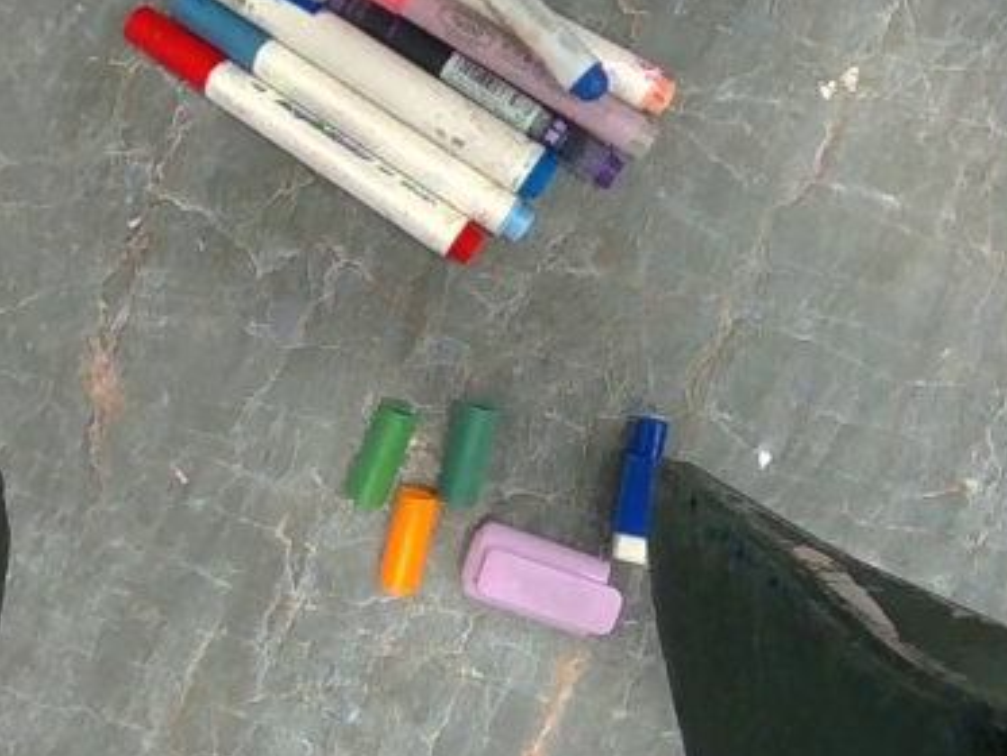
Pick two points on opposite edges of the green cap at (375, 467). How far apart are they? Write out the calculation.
Actual span ≈ 3.4 cm
Opposite edges: (361, 506), (401, 400)
Apparent span = √((401 - 361)² + (506 - 400)²) = 113 px
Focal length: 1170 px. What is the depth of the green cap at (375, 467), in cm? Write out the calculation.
Depth = focal length · actual span / apparent span = 1170 · 3.4 / 113 = 35.2 cm
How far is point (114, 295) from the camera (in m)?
0.36
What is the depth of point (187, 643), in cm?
36.9
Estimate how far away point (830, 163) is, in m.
0.33
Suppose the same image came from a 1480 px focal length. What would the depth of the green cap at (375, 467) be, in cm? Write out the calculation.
Depth = focal length · actual span / apparent span = 1480 · 3.4 / 113 = 44.5 cm
